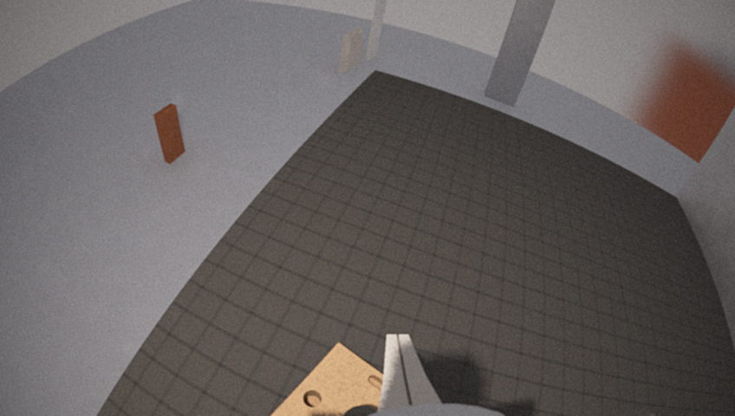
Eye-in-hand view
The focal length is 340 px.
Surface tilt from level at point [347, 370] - 0°
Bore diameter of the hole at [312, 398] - 1.7cm
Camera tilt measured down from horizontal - 45°
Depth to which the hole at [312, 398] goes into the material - 2.7cm
